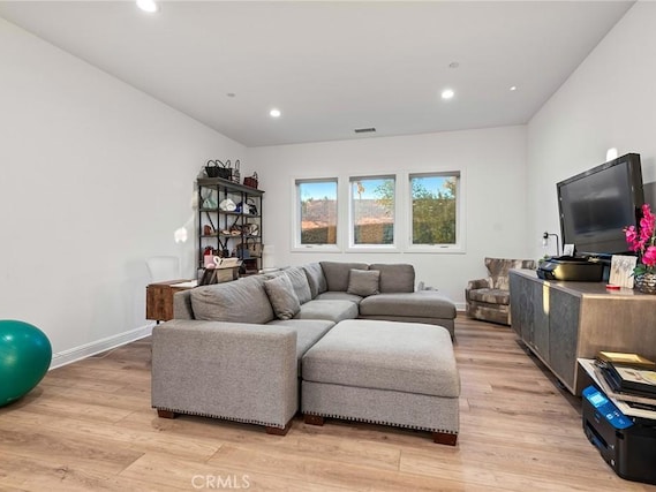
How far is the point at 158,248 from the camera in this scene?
12.8 feet

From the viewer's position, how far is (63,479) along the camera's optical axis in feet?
4.92

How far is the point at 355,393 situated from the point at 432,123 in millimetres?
3926

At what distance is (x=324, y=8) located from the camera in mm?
2255

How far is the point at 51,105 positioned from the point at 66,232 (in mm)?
1095

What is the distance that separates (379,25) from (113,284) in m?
3.47

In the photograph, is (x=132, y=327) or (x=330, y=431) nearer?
(x=330, y=431)

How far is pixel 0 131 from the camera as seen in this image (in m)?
2.51

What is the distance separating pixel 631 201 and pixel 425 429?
6.53 feet

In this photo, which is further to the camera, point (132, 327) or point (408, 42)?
point (132, 327)

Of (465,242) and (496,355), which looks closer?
(496,355)

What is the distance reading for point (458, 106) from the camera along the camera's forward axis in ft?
12.6

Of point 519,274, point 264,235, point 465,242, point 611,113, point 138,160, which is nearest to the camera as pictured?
point 611,113

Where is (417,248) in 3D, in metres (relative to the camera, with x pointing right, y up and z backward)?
(1.44, -0.04, -5.01)

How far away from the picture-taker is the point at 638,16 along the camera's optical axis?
7.03 ft

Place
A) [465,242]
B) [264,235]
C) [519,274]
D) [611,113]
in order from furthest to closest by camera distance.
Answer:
[264,235] → [465,242] → [519,274] → [611,113]

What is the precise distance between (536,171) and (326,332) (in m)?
3.65

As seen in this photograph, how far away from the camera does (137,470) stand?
154 cm

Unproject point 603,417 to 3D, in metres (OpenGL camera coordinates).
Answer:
(1.39, -0.87, -1.55)

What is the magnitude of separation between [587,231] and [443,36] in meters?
2.02

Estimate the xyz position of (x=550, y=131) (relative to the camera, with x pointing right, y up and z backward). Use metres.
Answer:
(2.62, 1.34, -3.65)

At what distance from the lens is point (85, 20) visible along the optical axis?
2.47 metres

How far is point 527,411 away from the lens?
6.54ft
